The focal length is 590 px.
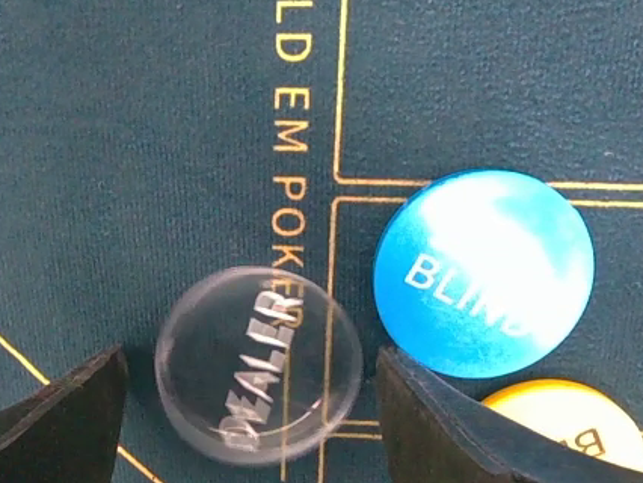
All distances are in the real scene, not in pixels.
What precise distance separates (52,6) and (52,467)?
0.324 ft

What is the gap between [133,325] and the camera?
0.482ft

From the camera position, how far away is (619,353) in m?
0.15

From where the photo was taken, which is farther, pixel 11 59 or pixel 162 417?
pixel 162 417

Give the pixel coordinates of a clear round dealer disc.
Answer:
(258, 366)

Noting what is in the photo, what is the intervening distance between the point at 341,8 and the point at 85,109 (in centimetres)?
6.2

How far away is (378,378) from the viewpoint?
0.14 meters

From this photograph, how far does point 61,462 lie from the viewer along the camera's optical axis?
98mm

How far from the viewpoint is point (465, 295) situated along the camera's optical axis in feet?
0.46

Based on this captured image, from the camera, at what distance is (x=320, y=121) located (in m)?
0.14

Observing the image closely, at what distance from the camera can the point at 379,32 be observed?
0.438 feet

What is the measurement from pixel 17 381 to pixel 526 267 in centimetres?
13.3

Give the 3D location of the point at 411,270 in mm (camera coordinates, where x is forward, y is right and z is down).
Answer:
(139, 21, 7)

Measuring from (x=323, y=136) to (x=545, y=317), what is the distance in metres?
0.07

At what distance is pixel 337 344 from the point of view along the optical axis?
14.9 centimetres

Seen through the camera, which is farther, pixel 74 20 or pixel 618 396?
pixel 618 396

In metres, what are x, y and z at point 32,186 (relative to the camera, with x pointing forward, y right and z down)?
(0.139, -0.070, -0.013)

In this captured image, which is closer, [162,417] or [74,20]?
[74,20]
